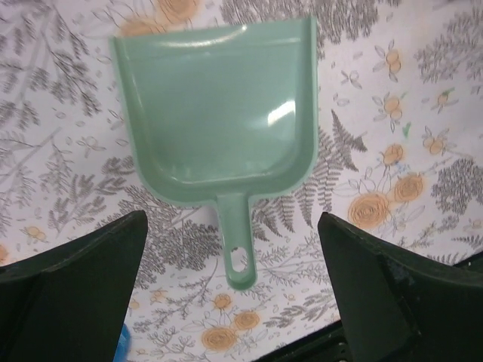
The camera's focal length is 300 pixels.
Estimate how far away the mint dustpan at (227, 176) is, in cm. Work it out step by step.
Real size ≈ 22.1 cm
Endpoints: (212, 29), (239, 289)
Size in the image = √((239 - 212)² + (289 - 29)²) = 261 px
Distance from the camera = focal length · real size / size in the image = 300 · 22.1 / 261 = 25.4 cm
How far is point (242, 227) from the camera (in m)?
0.275
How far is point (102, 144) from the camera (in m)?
0.239
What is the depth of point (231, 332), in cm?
33.2
